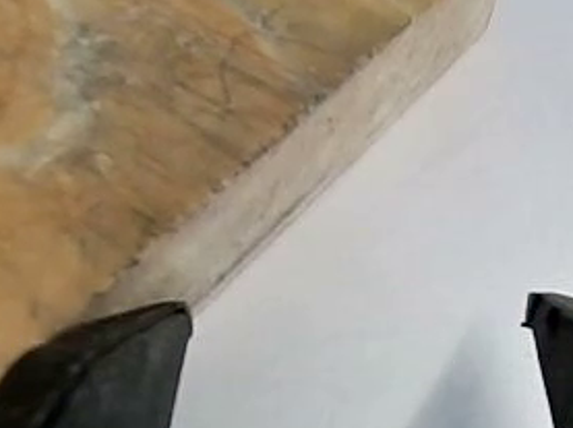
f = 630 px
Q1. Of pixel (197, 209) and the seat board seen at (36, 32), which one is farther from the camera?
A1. The seat board seen at (36, 32)

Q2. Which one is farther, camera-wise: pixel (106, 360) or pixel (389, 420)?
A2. Pixel (389, 420)

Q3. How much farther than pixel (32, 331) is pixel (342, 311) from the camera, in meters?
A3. 0.030 m

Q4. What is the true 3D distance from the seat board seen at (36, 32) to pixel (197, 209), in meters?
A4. 0.051 m

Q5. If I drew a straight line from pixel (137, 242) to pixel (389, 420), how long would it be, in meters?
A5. 0.054 m

